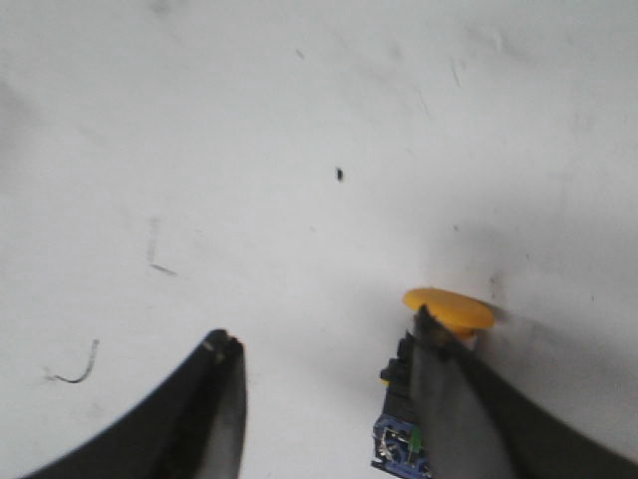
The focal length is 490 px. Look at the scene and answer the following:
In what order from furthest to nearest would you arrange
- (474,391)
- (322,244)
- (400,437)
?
(322,244) > (400,437) > (474,391)

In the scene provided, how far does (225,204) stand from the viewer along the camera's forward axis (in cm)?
26.7

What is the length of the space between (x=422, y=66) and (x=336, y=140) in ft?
0.173

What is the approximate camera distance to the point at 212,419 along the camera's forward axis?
3.66 inches

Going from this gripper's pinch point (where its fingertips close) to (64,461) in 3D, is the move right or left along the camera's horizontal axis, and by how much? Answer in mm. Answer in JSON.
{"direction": "left", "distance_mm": 37}

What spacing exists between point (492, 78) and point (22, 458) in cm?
36.1

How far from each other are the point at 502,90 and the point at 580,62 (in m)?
0.032

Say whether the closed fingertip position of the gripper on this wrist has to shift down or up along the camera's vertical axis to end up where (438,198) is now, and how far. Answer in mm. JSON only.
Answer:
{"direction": "up", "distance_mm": 46}

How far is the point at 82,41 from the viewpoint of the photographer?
298mm

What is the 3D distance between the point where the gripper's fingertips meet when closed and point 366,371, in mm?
132

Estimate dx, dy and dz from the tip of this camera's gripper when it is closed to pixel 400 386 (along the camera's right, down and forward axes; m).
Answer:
(0.033, 0.035, 0.092)

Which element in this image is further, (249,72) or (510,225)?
(249,72)

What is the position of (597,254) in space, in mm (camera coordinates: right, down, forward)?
(118, 11, 207)

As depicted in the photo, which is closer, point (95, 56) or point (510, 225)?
point (510, 225)

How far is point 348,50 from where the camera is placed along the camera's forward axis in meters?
0.242

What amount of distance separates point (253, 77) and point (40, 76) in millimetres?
149

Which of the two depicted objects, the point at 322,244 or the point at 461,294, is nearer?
the point at 461,294

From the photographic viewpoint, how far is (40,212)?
312 millimetres

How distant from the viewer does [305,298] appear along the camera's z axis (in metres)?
0.252

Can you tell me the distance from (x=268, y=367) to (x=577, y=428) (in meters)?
0.145

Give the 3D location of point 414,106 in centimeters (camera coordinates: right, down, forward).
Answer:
(4.6, -5.7, 23.2)

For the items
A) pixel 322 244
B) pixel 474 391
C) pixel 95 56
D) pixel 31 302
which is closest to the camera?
pixel 474 391

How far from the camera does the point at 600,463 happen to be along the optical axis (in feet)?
0.203

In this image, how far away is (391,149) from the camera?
0.236m

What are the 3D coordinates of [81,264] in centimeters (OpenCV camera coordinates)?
(-14.3, 2.3, 30.2)

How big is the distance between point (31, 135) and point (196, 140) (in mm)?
122

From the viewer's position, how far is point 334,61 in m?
0.244
